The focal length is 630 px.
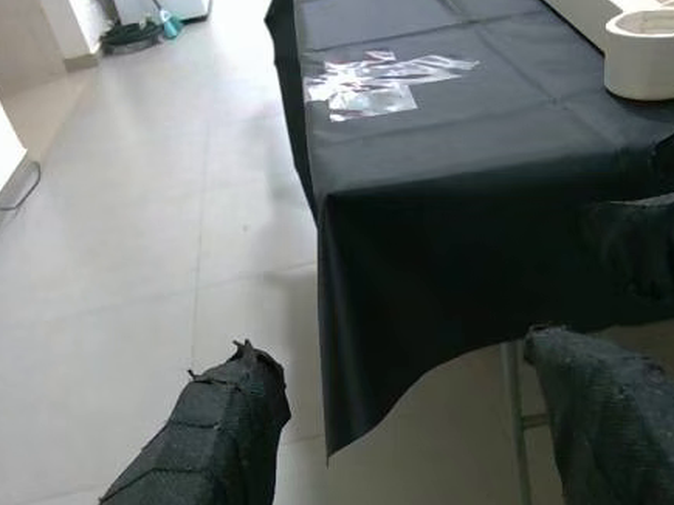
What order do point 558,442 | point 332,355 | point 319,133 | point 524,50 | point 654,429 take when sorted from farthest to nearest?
point 524,50 → point 319,133 → point 332,355 → point 558,442 → point 654,429

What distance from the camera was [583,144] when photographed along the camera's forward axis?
0.34m

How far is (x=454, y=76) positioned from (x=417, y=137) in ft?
0.35

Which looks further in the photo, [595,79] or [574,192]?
[595,79]

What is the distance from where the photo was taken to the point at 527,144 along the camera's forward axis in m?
0.35

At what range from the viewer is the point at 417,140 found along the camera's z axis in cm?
38.1

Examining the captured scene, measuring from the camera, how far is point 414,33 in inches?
22.72

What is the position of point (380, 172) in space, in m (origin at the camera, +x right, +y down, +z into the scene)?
(0.025, -0.044, 0.350)

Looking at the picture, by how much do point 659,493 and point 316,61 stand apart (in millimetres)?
521

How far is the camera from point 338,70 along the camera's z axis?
0.52m

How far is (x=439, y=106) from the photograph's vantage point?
1.387 feet

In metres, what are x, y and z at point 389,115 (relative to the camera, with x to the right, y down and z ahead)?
(0.036, -0.090, 0.420)

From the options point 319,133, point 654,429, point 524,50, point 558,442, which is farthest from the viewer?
point 524,50

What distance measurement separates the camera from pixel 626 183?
0.32 meters

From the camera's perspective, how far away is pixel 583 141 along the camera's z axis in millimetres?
343

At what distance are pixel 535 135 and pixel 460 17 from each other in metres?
0.27

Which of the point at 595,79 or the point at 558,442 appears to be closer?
the point at 558,442

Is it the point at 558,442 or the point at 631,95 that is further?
the point at 631,95

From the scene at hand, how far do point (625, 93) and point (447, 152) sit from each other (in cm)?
11.4

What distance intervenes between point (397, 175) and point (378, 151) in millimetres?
36

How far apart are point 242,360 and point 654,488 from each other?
2.32 inches

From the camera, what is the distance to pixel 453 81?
458 millimetres

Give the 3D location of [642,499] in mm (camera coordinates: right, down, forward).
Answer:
(33, 27, 64)
